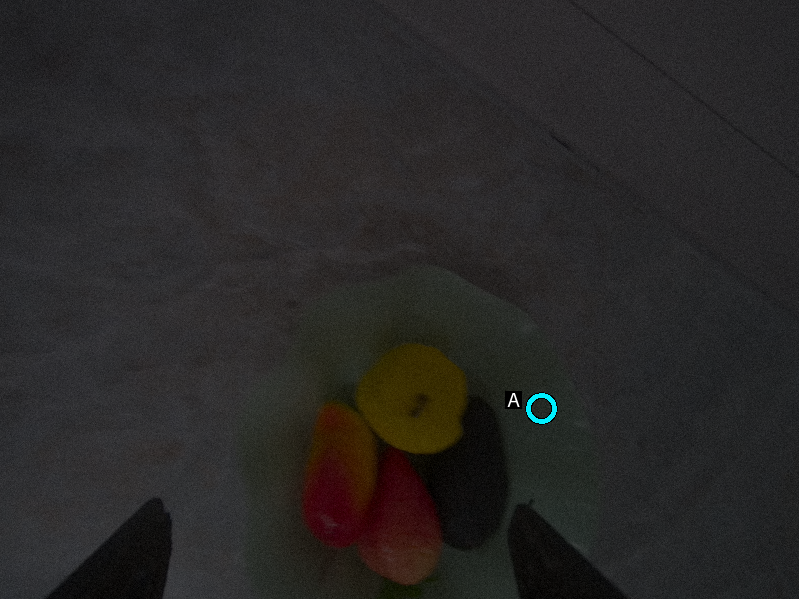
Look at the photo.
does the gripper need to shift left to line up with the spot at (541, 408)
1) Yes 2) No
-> 2)
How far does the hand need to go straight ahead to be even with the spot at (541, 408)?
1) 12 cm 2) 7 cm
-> 1)
